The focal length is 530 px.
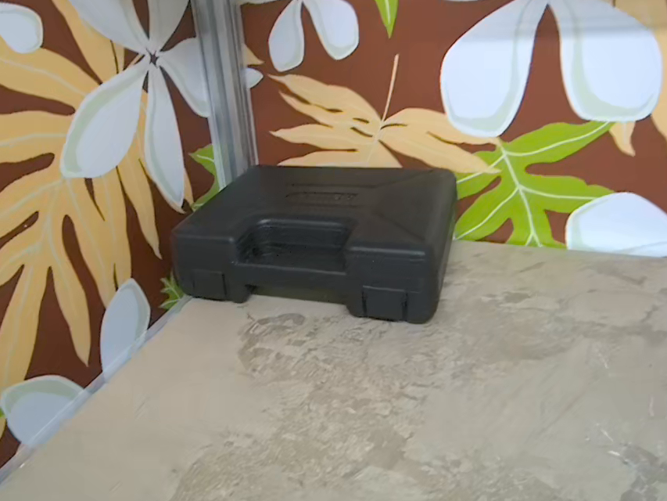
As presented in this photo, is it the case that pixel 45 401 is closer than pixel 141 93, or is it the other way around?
pixel 45 401

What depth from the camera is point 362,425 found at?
328 mm

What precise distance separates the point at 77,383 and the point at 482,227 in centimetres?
42.0

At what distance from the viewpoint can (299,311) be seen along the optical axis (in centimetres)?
44.1

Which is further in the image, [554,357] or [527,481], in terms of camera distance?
[554,357]

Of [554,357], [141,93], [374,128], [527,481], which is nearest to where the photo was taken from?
[527,481]

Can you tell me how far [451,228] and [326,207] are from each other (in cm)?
11.7

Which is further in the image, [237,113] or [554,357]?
[237,113]

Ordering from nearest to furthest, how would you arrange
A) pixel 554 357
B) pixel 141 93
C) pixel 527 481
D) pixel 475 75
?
pixel 527 481 < pixel 554 357 < pixel 141 93 < pixel 475 75

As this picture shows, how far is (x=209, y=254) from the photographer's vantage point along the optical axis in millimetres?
441

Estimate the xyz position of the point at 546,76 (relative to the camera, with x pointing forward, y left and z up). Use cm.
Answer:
(49.5, -19.4, 14.9)

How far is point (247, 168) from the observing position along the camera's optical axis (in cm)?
61.0

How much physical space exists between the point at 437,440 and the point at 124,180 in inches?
13.11

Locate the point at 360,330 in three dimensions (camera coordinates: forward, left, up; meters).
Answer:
(0.416, -0.020, -0.059)

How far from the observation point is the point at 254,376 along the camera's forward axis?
37.6 cm

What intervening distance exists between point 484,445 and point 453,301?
0.149 meters

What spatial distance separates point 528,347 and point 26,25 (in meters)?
0.412

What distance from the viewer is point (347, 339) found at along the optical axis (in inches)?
15.98

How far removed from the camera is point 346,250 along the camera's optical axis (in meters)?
0.405

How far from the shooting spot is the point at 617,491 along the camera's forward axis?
27.8 cm

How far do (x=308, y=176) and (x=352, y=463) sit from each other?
308 mm

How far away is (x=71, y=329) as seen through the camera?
16.47 inches

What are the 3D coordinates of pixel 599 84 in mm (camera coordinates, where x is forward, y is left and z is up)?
(485, -236, 138)
